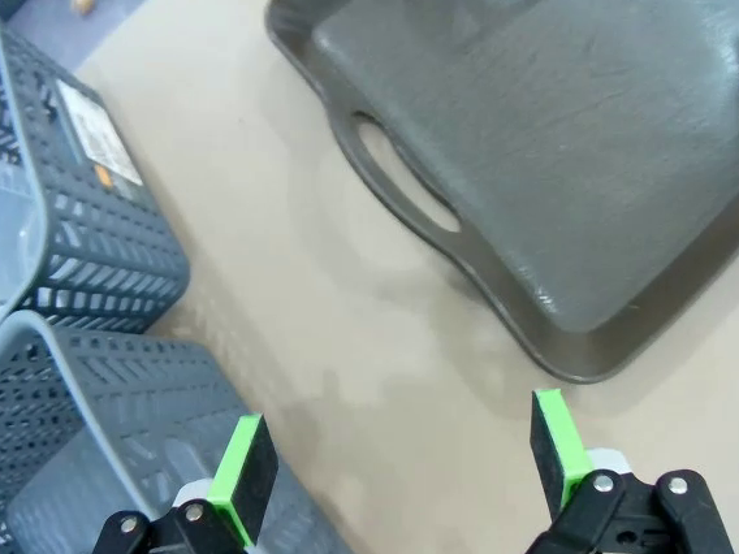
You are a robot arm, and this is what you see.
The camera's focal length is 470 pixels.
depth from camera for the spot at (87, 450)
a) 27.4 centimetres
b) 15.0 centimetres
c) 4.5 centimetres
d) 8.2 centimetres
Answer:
a) 27.4 centimetres
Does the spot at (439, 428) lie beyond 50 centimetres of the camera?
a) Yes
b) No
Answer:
b) No
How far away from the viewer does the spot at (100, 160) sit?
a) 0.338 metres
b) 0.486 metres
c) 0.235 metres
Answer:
c) 0.235 metres
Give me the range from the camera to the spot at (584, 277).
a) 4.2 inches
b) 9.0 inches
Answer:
b) 9.0 inches
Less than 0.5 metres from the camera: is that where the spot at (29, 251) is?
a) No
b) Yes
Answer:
b) Yes
